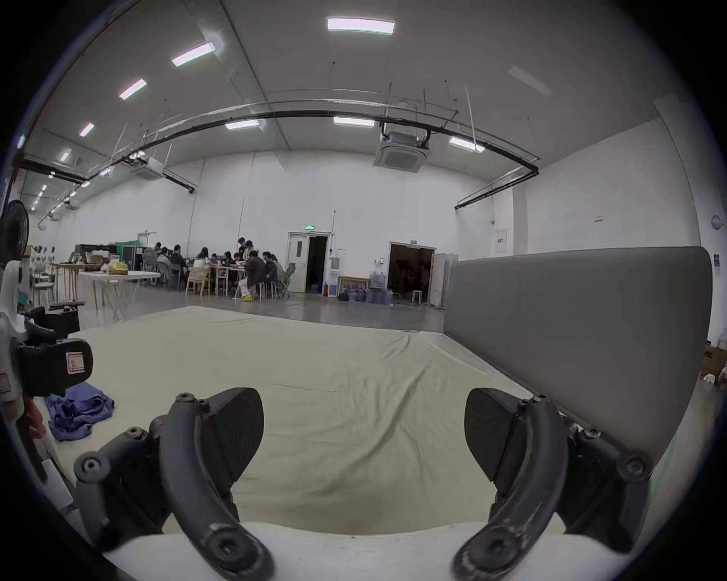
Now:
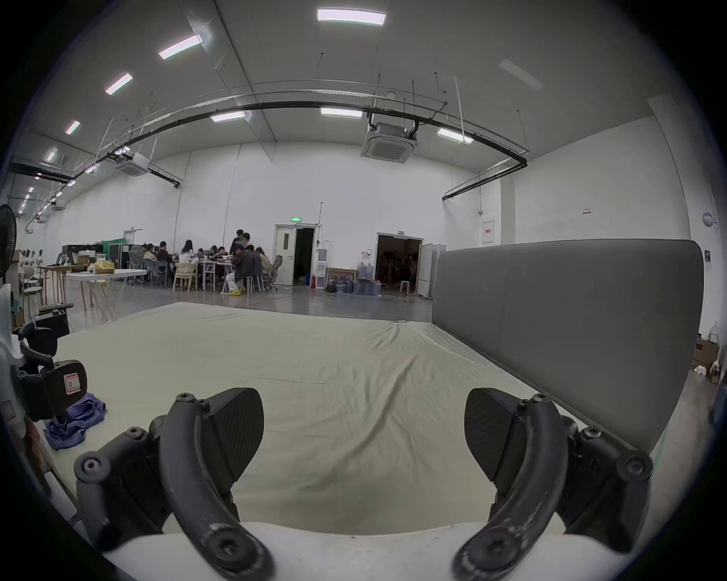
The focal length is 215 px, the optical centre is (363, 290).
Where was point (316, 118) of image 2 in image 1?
[329, 127]
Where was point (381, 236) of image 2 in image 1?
[393, 245]
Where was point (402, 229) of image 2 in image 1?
[414, 238]
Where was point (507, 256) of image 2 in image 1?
[519, 266]
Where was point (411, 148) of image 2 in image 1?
[423, 157]
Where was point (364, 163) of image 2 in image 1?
[376, 172]
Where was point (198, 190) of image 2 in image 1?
[213, 196]
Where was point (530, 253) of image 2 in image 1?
[542, 263]
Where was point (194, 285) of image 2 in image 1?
[207, 289]
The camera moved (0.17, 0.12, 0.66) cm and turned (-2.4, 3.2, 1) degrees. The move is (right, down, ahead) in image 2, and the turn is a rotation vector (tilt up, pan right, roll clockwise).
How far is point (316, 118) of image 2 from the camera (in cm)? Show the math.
Match in image 1: (329, 127)
Lens distortion: too large to triangulate
Depth by eye: about 509.2 cm
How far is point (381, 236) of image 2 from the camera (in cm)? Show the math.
Match in image 1: (393, 245)
Lens distortion: small
Without the rotation = (393, 245) rotated by (2.4, -3.2, -1) degrees = (380, 235)
Shift in x = 380 - 381 = -1 px, too small to triangulate
Depth by eye: about 745.0 cm
